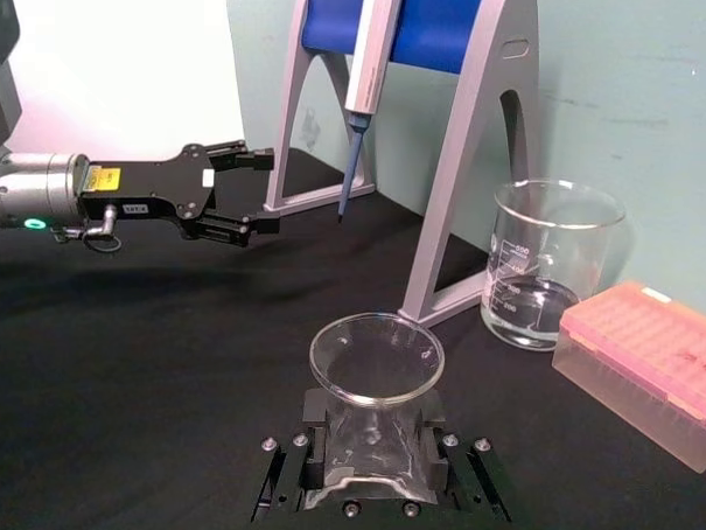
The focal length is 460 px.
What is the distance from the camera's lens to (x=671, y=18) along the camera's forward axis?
0.305 meters

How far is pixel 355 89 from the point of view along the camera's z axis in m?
0.397

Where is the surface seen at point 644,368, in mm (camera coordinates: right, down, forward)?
(188, 66, 295)

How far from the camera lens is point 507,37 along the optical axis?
0.311 meters

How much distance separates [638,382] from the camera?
0.299 meters

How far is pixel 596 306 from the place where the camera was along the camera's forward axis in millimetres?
342

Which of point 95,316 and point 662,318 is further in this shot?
point 95,316

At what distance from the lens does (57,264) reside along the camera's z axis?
502 mm

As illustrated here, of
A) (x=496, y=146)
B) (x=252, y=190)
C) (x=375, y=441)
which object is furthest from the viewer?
(x=252, y=190)

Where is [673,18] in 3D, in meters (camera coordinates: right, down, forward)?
(0.215, -0.166, 0.305)

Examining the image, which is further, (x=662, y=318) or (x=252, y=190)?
(x=252, y=190)

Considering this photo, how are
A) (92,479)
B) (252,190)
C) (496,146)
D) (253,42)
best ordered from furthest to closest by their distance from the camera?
(253,42)
(252,190)
(496,146)
(92,479)

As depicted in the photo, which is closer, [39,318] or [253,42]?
[39,318]

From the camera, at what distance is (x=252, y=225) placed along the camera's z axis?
35.8 centimetres

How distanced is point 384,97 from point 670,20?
0.339 m

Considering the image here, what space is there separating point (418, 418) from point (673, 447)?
24.2 cm

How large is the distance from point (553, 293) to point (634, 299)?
0.200ft

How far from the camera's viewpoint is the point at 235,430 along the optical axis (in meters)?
0.311

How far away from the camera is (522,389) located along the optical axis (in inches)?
13.44

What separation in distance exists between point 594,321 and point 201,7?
97.1 centimetres

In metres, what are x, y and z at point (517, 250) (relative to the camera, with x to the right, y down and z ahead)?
(0.123, -0.011, 0.344)

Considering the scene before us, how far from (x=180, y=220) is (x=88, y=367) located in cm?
14.2

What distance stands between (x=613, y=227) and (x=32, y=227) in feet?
1.398
